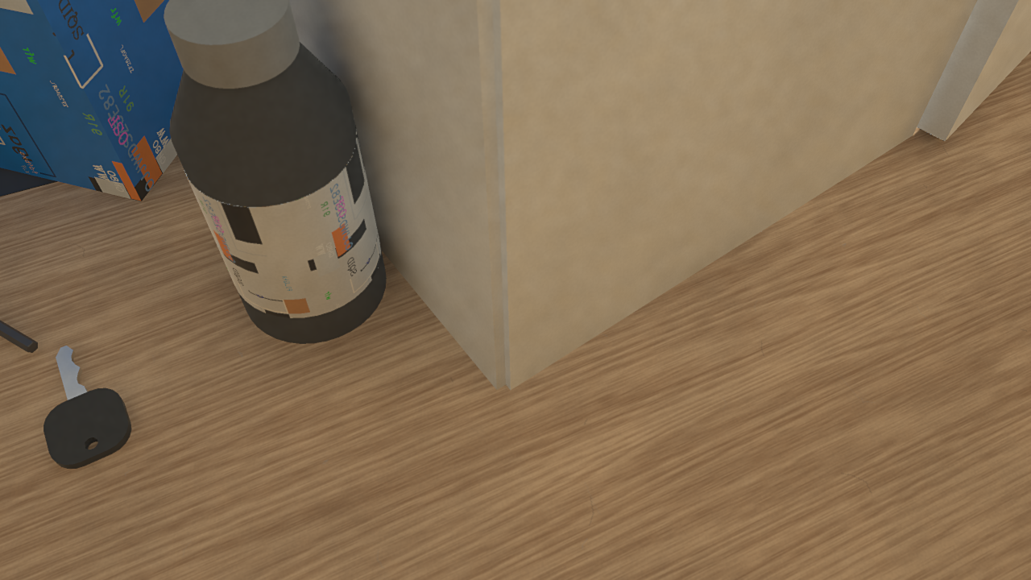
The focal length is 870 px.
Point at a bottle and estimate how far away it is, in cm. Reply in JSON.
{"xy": [275, 168], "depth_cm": 22.6}
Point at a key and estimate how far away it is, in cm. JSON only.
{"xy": [84, 420], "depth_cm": 26.8}
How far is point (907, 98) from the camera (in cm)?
31.6
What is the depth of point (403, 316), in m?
0.294
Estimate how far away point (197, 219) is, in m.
0.321
